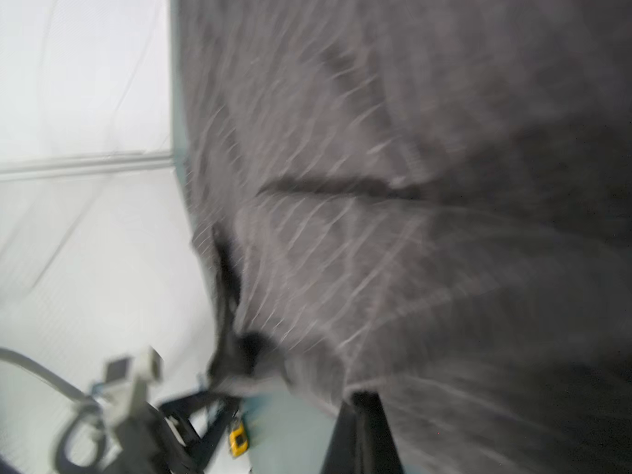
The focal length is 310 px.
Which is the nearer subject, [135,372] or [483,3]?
[483,3]

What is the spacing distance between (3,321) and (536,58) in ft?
3.00

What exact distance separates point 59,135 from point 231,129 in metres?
0.63

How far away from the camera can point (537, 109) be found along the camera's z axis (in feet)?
0.19

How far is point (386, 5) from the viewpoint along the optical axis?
3.43 inches

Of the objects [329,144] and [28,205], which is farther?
[28,205]

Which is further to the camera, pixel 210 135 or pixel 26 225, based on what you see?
pixel 26 225

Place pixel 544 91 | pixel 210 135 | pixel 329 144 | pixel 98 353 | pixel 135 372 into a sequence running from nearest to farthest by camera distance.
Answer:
pixel 544 91 → pixel 329 144 → pixel 210 135 → pixel 135 372 → pixel 98 353

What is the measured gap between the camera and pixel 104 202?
2.573 feet

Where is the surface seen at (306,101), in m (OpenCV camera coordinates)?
(-0.003, -0.054, 0.133)

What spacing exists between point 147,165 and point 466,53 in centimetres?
89.1

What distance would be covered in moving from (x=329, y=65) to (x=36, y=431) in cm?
84.6

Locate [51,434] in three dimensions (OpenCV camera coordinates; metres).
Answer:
(-0.490, 0.347, 0.658)

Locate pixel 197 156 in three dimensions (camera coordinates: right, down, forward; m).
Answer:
(-0.128, -0.084, 0.361)

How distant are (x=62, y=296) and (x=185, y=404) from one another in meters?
0.56

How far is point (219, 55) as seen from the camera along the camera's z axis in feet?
0.79

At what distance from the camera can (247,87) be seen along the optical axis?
20.6 cm

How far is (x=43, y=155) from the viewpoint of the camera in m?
0.73

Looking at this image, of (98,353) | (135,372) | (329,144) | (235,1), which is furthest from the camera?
(98,353)

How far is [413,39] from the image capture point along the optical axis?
0.262ft

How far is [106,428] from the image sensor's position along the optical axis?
0.32m

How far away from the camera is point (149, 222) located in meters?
0.80

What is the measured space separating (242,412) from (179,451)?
0.887 feet
